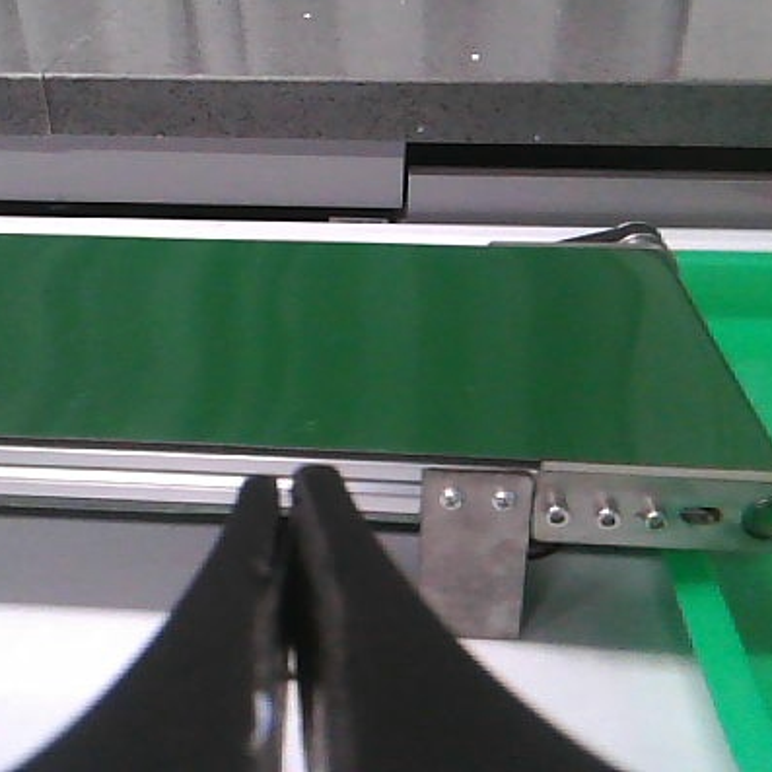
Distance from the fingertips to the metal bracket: 7.6 in.
